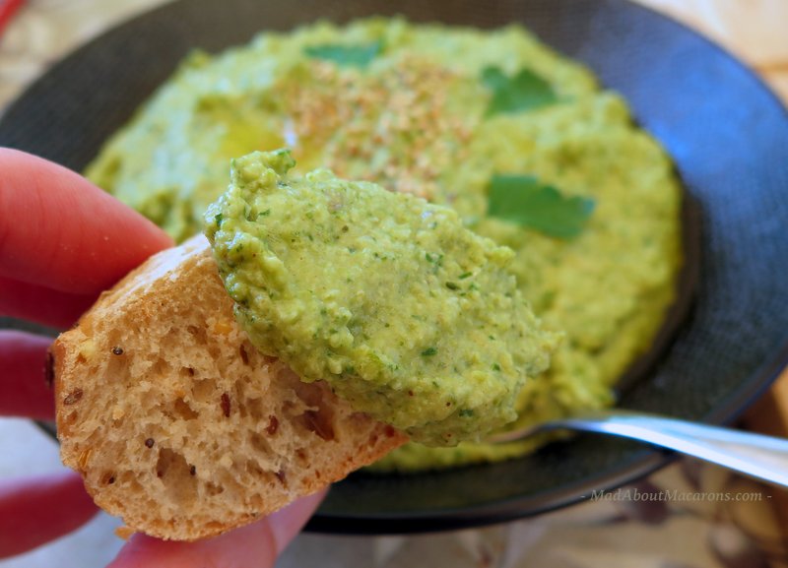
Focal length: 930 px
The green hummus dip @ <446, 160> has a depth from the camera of 24.5 cm.
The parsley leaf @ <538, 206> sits 23.8 cm from the camera.
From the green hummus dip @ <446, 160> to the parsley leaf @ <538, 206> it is 2.7 cm.
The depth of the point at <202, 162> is 24.3 cm.
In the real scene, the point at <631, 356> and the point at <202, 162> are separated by 12.3 cm, point to point.
